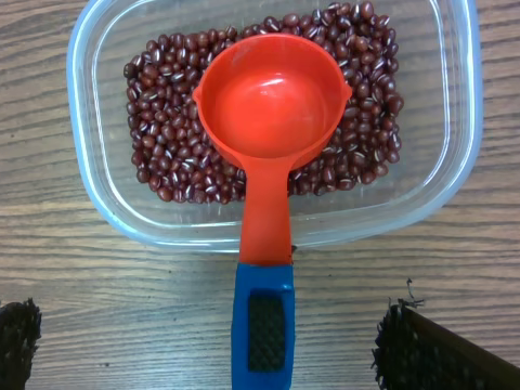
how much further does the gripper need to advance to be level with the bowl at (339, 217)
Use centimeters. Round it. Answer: about 6 cm
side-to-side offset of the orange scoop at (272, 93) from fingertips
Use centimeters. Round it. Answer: 3 cm to the right
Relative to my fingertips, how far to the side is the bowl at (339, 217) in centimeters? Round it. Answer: 5 cm to the right
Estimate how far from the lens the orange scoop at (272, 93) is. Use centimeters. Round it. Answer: about 17 cm
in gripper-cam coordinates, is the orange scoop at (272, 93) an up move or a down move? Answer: up
